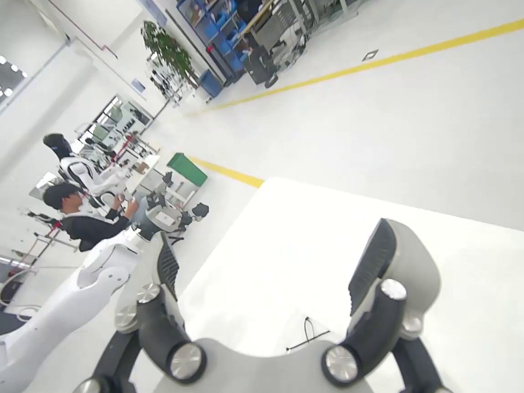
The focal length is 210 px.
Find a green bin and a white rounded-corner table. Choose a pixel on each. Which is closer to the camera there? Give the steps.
Green bin: pixel (186, 170), depth ~ 268.8 cm
White rounded-corner table: pixel (321, 213), depth ~ 53.5 cm
Compare the depths: 53.5 < 268.8
Closer to the camera: white rounded-corner table
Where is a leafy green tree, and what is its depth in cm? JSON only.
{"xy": [169, 52], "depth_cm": 432.9}
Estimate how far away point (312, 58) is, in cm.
279.4
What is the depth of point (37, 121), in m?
4.593
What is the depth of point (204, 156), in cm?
333.5
